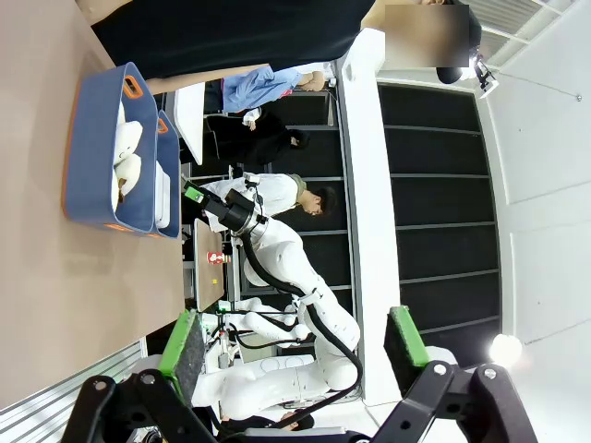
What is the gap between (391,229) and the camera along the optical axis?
414.1 centimetres

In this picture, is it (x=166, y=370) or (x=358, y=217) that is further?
(x=358, y=217)

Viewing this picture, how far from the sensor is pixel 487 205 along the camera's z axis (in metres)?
4.088

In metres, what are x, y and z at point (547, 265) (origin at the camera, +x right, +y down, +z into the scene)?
(2.734, 0.421, 2.890)

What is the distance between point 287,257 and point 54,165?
0.511m

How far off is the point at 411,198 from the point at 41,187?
4.231 m

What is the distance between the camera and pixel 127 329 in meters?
0.634

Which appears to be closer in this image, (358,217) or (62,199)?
(62,199)

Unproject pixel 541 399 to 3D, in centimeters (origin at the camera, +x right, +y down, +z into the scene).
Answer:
(272.7, 191.0, 261.1)

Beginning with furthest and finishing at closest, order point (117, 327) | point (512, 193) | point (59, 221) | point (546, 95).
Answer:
point (512, 193) > point (546, 95) > point (117, 327) > point (59, 221)

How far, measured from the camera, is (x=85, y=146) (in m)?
0.428

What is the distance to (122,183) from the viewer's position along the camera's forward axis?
21.04 inches

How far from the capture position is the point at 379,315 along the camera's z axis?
4.082m

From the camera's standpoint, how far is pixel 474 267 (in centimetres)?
404.5

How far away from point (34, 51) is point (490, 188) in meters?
4.905

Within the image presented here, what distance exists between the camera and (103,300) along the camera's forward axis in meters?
0.543

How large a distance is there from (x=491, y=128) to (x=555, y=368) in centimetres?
316.0

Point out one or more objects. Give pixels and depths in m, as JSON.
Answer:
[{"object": "baskets", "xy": [97, 185], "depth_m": 0.420}]
